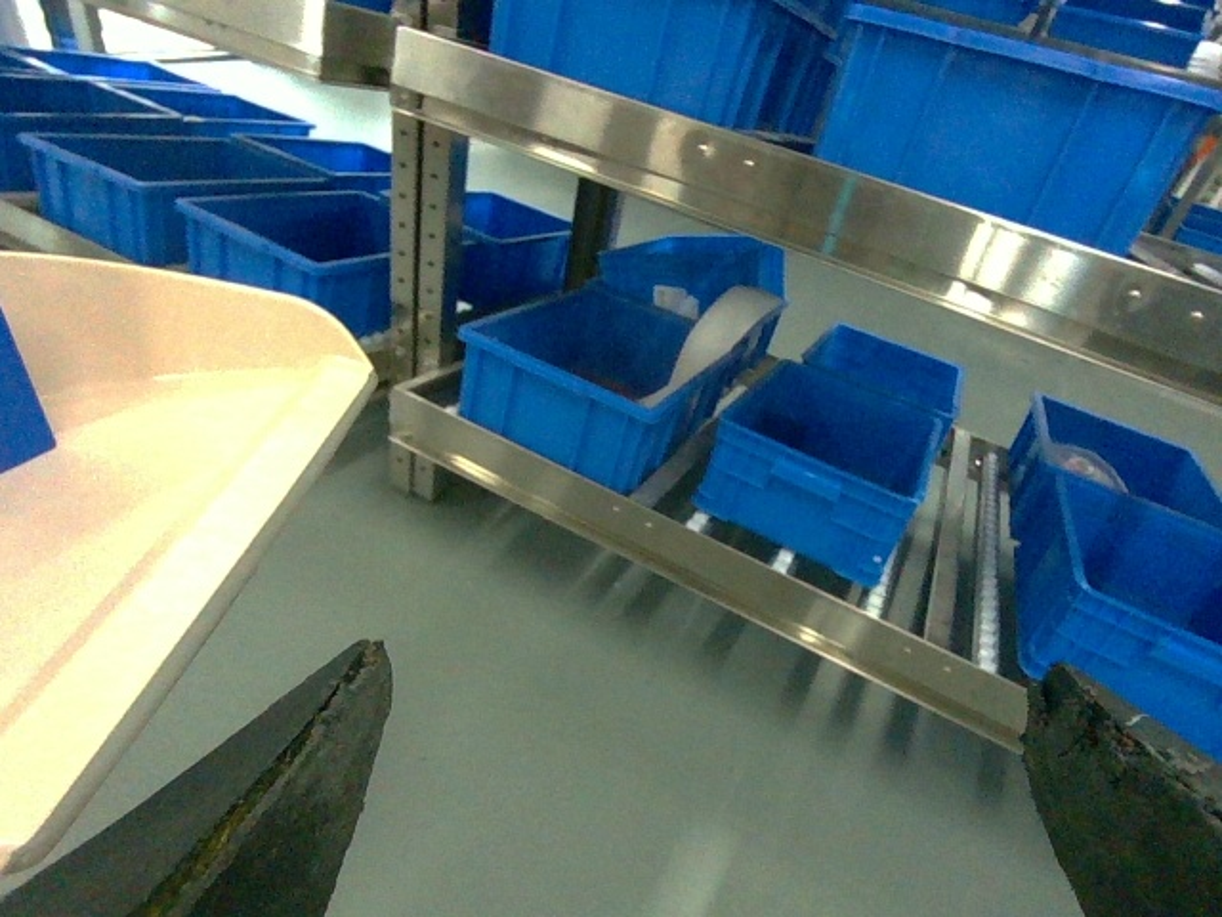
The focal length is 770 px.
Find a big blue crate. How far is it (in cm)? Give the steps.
Pixel: (1072, 157)
Edges: (835, 88), (1175, 173)
Apparent size = √((1175 − 835)² + (173 − 88)²) = 350 px
True size ≈ 33.4 cm
Depth = focal length × true size ÷ apparent size = 770 × 33.4 ÷ 350 = 73.5 cm
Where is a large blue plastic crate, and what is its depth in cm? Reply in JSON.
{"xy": [107, 190], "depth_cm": 152.9}
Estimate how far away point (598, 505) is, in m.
1.22
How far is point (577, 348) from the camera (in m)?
1.62
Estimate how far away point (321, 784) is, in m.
0.08
